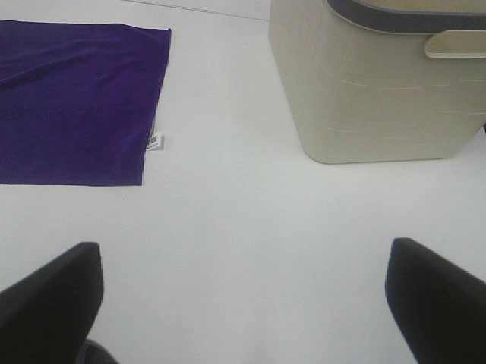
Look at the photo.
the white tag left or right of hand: left
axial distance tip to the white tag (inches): 14.1
